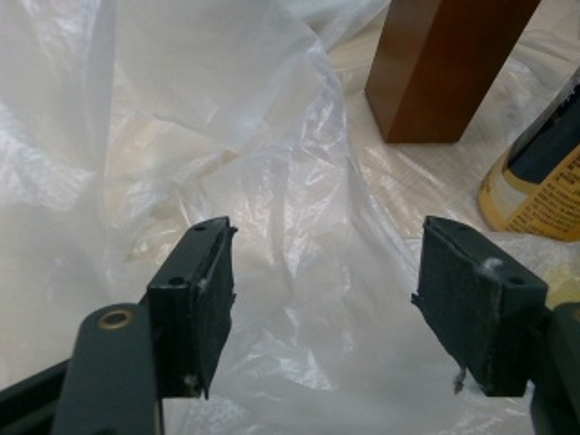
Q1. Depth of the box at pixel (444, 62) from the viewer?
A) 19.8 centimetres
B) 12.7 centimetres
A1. A

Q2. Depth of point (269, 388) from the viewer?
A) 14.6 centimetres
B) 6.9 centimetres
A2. A

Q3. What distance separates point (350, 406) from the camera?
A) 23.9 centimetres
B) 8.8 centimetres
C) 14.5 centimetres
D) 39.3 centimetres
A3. C

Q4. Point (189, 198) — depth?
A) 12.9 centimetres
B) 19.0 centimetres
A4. B

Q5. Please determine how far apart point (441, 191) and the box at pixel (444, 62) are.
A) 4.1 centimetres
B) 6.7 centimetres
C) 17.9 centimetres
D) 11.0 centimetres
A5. B

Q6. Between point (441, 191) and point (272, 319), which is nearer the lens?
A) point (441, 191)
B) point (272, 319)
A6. B

